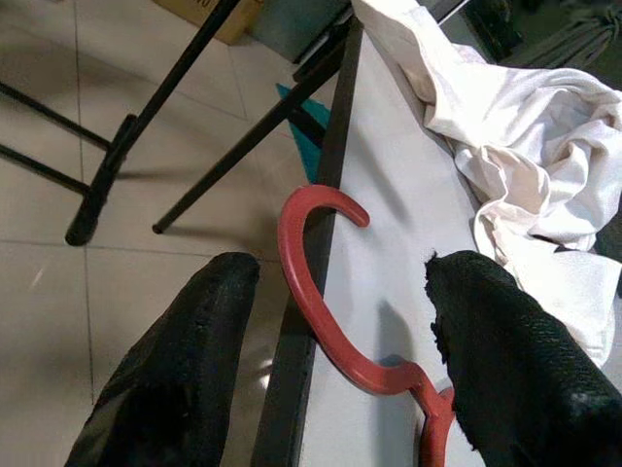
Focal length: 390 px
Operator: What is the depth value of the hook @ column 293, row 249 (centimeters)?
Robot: 11.4 centimeters.
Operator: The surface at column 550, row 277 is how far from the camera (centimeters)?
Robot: 29.8 centimeters.
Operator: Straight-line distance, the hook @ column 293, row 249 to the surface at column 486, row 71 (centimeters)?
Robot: 34.8 centimeters.
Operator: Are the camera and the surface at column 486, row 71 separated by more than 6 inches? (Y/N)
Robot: Y.
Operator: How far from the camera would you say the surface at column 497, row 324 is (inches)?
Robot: 2.8 inches.
